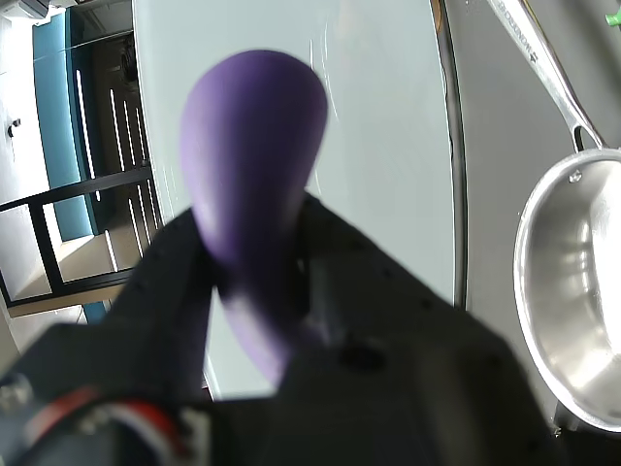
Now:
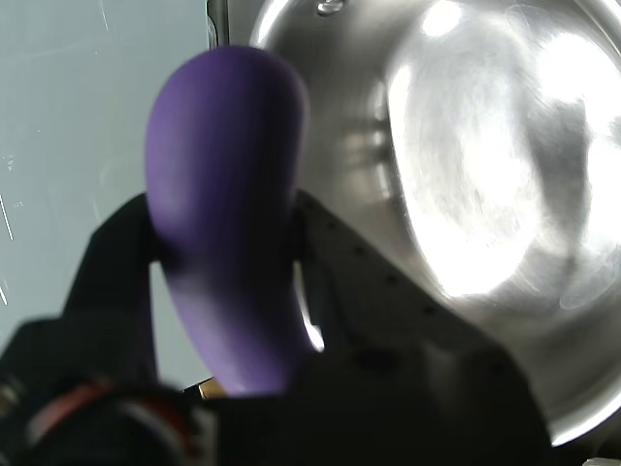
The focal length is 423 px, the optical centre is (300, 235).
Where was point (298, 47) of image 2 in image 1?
[552, 204]
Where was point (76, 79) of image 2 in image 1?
[346, 178]
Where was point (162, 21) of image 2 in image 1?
[411, 135]
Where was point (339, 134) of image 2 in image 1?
[563, 253]
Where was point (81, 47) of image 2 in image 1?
[349, 151]
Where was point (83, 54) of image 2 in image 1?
[352, 158]
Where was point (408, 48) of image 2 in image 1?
[603, 197]
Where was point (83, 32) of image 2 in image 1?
[351, 138]
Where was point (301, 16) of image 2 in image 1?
[558, 188]
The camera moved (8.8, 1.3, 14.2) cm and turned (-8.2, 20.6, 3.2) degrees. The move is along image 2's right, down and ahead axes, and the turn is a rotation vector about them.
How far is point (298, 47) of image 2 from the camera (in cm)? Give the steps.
Match in image 1: (552, 204)
Lens distortion: too large to triangulate
Estimated depth ≈ 18.6 cm
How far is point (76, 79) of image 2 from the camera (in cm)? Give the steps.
Match in image 1: (346, 178)
Lens distortion: too large to triangulate
Estimated depth ≈ 32.8 cm
